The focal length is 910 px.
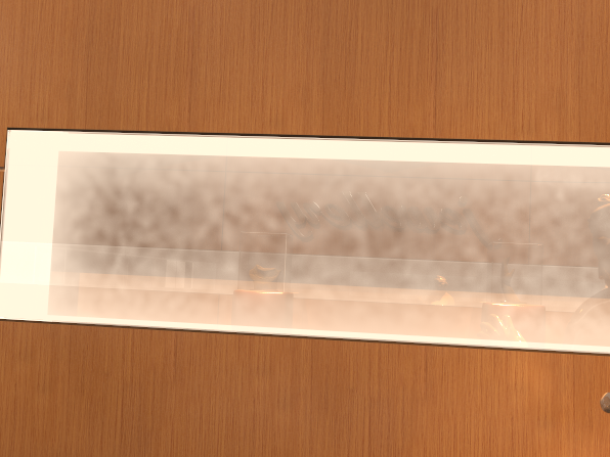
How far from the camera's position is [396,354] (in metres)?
1.79

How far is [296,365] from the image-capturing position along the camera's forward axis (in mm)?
1806

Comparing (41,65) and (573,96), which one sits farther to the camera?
(41,65)

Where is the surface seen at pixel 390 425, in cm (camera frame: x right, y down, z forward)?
(17, 38, 178)

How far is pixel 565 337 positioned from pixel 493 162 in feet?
1.20

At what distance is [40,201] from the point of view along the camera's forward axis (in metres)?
1.89

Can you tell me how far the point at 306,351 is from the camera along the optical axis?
180cm

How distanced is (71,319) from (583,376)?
3.36ft

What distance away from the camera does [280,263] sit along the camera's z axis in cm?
183

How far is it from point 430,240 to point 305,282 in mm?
261

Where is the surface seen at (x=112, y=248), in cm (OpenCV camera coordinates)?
(-40, 4, 187)

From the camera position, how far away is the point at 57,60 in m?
1.90

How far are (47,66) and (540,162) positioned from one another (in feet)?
3.40

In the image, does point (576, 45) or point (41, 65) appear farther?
point (41, 65)

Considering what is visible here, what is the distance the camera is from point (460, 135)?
1.80 metres

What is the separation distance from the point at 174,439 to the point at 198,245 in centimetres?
39

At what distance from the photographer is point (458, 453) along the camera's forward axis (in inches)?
69.3

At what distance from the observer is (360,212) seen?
71.6 inches

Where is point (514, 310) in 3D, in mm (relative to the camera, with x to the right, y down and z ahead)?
(404, 158, 1774)

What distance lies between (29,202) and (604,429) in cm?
123
